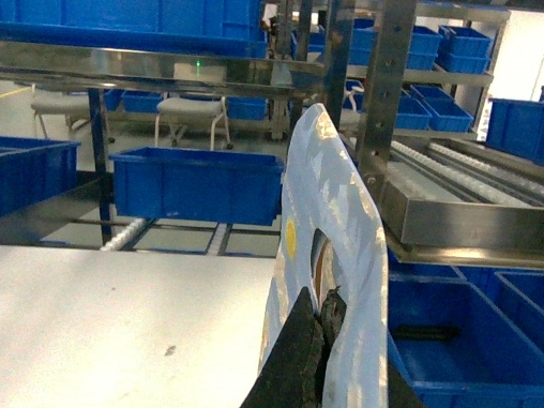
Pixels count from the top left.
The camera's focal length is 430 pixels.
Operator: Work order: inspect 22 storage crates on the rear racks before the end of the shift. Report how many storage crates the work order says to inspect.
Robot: The work order says to inspect 22 storage crates.
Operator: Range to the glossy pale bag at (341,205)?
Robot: 87 millimeters
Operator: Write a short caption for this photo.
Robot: Gripper at work in a warehouse
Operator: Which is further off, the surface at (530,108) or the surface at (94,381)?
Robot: the surface at (530,108)
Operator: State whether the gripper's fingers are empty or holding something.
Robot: Holding something
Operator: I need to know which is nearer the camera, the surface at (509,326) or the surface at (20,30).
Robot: the surface at (20,30)
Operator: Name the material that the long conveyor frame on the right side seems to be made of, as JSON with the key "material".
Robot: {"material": "metal"}
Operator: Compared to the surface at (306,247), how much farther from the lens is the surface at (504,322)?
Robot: 961 millimeters
